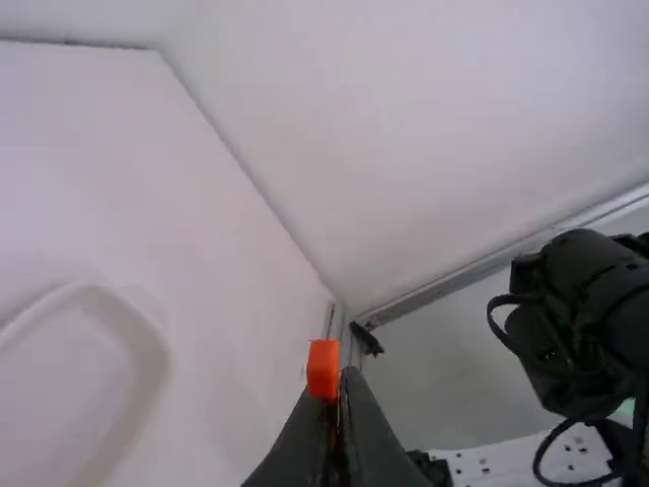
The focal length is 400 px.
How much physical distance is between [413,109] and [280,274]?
1.434ft

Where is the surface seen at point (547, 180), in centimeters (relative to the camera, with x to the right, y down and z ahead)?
(45.1, -14.2, 82.9)

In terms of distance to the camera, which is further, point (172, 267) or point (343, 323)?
point (343, 323)

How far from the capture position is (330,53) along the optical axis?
79.0 cm

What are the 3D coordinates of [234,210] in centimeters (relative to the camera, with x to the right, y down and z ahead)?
(-19.5, -7.3, 78.5)

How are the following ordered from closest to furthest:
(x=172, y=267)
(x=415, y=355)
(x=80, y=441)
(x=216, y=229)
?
(x=80, y=441)
(x=172, y=267)
(x=216, y=229)
(x=415, y=355)

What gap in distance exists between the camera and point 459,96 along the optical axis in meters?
0.787

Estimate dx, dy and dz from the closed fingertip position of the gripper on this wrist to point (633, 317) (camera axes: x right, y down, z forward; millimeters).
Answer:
(135, -3, 82)

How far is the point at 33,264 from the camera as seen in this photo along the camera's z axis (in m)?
0.381

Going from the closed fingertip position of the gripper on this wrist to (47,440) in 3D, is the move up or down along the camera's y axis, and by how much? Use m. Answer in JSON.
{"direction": "down", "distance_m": 0.123}

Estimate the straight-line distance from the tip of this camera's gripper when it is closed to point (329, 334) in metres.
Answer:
0.772

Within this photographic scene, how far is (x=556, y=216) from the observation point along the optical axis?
86.0 cm

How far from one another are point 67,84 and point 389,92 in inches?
21.89

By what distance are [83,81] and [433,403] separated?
105.7 centimetres

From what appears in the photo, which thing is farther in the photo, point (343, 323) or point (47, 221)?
point (343, 323)

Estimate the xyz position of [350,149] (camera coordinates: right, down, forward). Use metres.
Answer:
(0.037, -0.212, 0.861)

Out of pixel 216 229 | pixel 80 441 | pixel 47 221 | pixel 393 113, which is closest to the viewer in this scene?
pixel 80 441

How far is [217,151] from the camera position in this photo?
2.774 feet

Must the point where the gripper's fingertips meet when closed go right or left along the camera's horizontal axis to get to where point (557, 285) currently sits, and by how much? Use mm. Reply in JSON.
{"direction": "right", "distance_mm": 132}

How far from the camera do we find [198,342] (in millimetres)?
526

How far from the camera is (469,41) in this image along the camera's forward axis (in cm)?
74.6

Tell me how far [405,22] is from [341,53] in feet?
0.437

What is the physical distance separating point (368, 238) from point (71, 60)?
0.644 m

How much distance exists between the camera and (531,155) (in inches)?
32.03

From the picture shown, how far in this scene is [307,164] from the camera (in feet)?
2.918

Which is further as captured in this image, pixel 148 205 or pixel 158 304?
pixel 148 205

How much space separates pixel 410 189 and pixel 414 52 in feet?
0.902
